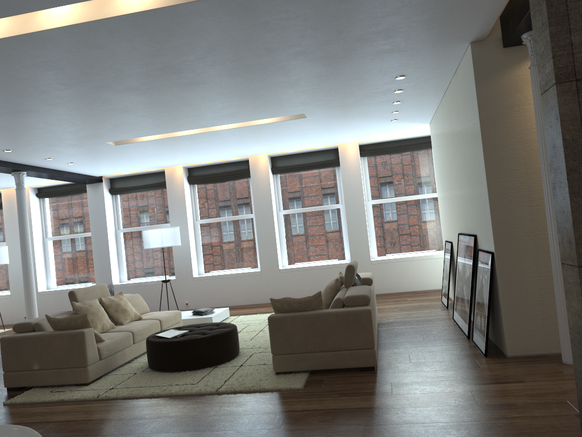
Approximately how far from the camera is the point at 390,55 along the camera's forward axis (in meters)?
4.94

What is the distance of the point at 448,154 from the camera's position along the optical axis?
23.0ft

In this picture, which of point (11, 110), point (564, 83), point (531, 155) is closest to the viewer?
point (564, 83)

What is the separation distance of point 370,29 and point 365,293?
2465mm

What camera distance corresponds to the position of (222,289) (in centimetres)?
1040

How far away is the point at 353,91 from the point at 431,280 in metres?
4.88

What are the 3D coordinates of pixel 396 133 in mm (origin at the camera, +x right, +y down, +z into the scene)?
(1959, -1570, 9316)

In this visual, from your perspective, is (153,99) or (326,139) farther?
(326,139)

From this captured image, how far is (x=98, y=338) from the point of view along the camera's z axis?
18.2 feet

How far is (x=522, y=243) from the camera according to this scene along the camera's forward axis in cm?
471

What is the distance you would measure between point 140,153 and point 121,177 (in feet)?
9.12

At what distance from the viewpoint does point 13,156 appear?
7756 mm

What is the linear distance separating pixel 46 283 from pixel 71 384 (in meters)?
6.88

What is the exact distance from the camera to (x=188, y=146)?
8.46 metres

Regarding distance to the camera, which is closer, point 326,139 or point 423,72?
point 423,72

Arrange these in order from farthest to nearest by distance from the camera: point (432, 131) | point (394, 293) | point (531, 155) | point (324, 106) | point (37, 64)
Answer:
1. point (394, 293)
2. point (432, 131)
3. point (324, 106)
4. point (531, 155)
5. point (37, 64)

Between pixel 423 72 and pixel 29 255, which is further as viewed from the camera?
pixel 29 255

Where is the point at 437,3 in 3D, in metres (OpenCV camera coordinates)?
(1.12, -1.64, 3.85)

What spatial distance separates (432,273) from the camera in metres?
9.68

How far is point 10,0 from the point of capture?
3.15 metres

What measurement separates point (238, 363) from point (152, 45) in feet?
11.0

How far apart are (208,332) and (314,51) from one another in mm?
3243

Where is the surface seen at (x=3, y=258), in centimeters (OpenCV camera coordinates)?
(-586, 82, 1025)
